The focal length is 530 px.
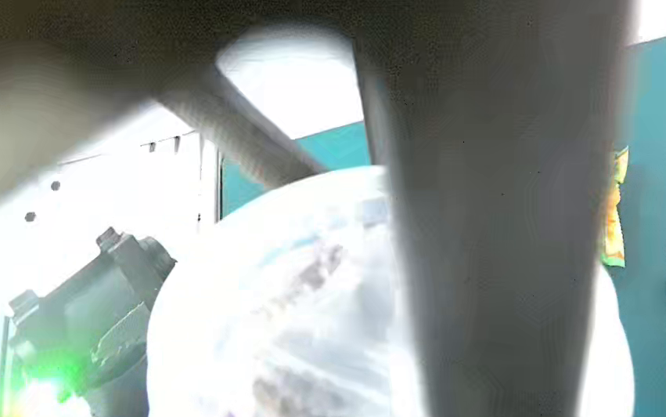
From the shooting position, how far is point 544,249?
0.040 meters

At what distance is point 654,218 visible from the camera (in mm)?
463

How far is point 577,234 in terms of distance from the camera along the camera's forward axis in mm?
39

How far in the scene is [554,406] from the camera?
56 millimetres

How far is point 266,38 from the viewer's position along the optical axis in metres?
0.048

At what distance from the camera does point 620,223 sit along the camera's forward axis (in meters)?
0.464

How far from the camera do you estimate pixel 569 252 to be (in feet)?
0.131
